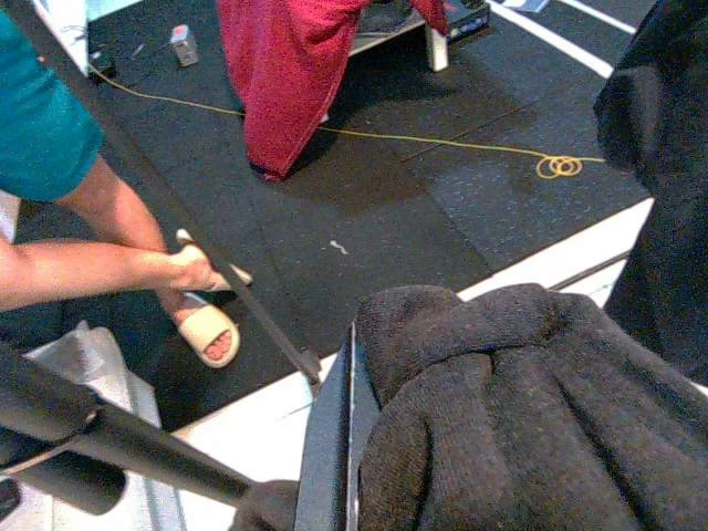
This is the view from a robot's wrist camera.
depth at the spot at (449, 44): 1.539 m
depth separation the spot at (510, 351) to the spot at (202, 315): 0.939 m
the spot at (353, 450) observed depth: 0.069 m
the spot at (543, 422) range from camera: 0.062 m
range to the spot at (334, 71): 1.149 m
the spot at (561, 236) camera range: 1.033 m
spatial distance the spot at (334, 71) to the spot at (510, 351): 1.195 m
